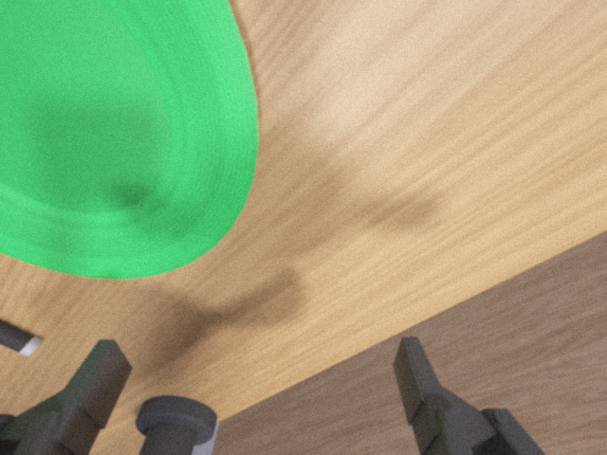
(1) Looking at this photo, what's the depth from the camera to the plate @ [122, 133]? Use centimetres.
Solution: 15.9 centimetres
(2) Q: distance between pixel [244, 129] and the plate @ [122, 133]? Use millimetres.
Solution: 69 millimetres
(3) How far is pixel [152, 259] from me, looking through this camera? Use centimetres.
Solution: 19.8 centimetres
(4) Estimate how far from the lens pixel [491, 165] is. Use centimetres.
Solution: 16.6 centimetres
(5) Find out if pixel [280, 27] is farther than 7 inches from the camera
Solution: no
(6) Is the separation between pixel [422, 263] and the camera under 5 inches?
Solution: no
